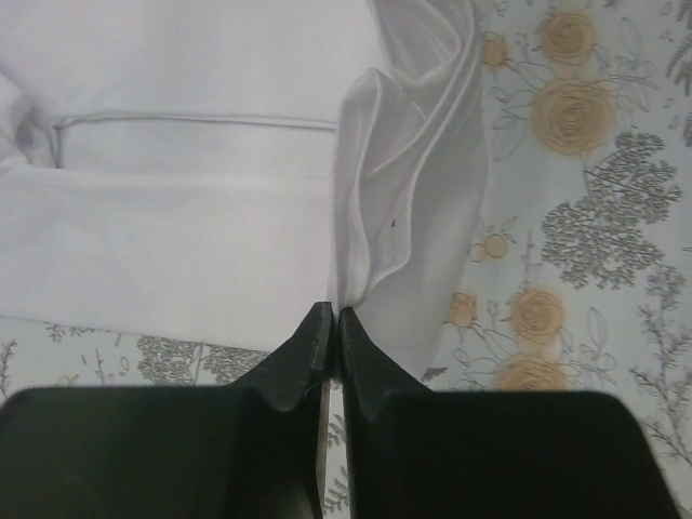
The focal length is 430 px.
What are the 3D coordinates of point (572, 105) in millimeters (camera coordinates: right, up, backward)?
(123, 83, -219)

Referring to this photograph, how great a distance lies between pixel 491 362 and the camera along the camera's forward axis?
0.226 meters

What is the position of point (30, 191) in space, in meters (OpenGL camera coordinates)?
(-0.194, 0.045, -0.265)

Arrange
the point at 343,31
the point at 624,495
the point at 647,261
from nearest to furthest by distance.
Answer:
the point at 624,495 < the point at 647,261 < the point at 343,31

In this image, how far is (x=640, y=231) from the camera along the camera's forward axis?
0.705ft

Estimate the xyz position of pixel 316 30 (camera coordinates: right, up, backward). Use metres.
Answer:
(-0.012, 0.132, -0.238)

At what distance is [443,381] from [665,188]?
15.0 cm

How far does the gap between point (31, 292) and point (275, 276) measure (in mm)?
160

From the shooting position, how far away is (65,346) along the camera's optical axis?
0.262 meters

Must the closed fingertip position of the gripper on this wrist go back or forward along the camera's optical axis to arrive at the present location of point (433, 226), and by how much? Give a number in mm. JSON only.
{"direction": "forward", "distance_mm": 47}

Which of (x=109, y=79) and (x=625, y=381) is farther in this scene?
(x=109, y=79)

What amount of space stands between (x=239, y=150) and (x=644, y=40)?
8.72 inches

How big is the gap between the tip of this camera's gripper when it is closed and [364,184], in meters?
0.049

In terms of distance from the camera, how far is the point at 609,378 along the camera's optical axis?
0.217m

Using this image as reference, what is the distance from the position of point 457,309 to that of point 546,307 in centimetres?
4.6

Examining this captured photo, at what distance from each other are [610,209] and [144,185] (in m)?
0.260

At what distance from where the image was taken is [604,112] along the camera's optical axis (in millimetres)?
217

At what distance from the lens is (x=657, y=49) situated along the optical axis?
0.214 m

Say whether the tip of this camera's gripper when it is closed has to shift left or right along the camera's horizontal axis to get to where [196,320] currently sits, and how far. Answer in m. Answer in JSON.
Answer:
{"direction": "left", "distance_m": 0.082}

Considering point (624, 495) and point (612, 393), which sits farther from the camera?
point (612, 393)

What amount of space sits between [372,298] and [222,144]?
0.142 meters

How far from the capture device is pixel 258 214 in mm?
244

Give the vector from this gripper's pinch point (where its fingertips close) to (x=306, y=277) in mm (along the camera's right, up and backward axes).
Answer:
(-16, 10, -91)

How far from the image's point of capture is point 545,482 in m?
0.029

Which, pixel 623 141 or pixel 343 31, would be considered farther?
pixel 343 31

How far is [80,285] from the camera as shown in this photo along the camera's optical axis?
0.260 meters

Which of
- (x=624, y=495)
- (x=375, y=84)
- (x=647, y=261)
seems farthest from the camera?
(x=647, y=261)
